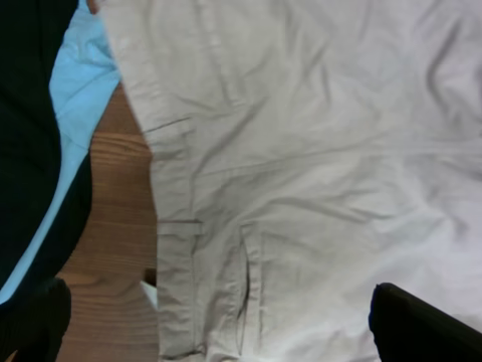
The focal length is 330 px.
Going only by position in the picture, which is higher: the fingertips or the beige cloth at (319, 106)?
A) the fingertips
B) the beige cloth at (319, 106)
B) the beige cloth at (319, 106)
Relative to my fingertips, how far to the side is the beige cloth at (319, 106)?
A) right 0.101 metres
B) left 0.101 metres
A) right 0.101 metres
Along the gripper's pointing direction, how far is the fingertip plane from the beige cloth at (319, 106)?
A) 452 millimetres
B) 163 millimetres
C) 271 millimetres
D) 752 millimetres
C) 271 millimetres
